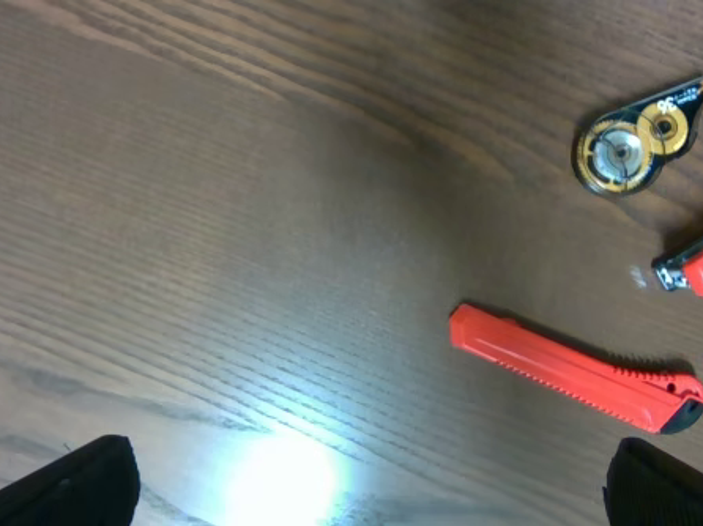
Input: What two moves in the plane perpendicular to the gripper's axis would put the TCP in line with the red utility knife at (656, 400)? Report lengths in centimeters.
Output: In gripper coordinates, pointing the fingers straight at the red utility knife at (656, 400) calls for a shift of 16.0 centimeters right and 10.9 centimeters down.
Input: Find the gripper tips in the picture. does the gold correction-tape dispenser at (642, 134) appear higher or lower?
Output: In the picture, the gold correction-tape dispenser at (642, 134) appears higher than the gripper tips.
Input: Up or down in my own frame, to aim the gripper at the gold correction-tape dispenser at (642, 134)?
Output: In the gripper frame, the vertical direction toward the gold correction-tape dispenser at (642, 134) is up.
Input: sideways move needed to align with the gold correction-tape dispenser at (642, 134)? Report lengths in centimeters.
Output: 15.2 centimeters right, more or less.
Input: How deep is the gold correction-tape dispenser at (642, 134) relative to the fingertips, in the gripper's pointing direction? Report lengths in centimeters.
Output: Looks like 21.8 centimeters.
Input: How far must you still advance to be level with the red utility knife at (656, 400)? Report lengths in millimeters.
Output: The red utility knife at (656, 400) is 154 millimeters ahead.
